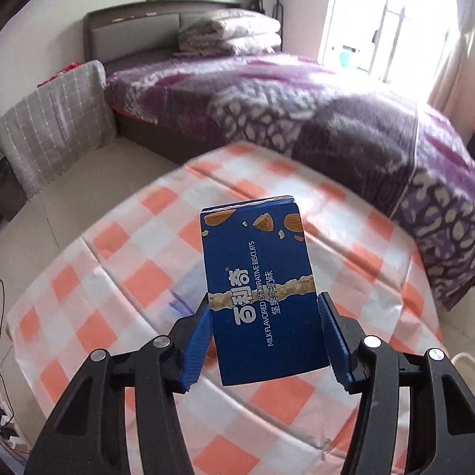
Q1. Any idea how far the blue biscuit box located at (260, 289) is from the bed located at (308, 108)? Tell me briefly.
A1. The distance is about 52.7 centimetres.

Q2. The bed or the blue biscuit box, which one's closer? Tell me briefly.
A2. Pretty sure it's the blue biscuit box.

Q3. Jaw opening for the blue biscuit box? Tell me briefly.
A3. Around 5.5 centimetres, I'd say.

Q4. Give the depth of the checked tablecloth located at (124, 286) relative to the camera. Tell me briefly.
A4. About 27.0 centimetres from the camera.

